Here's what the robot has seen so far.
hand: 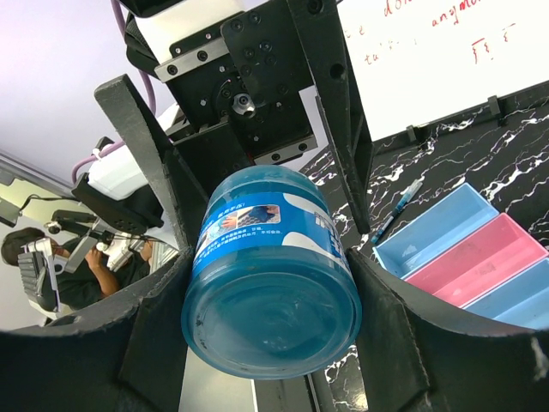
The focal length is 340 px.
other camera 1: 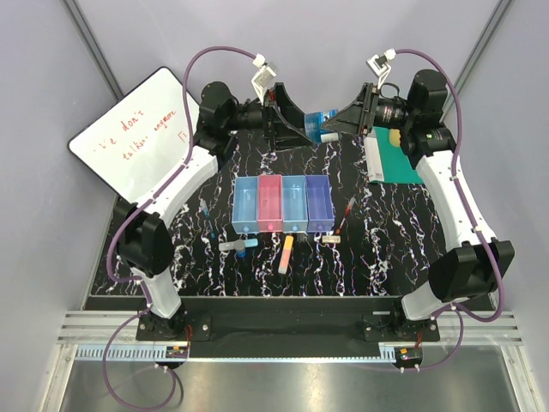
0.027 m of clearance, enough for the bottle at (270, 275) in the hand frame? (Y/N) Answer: N
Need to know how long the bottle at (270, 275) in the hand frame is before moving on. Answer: 0.088 m
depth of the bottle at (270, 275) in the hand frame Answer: 0.103 m
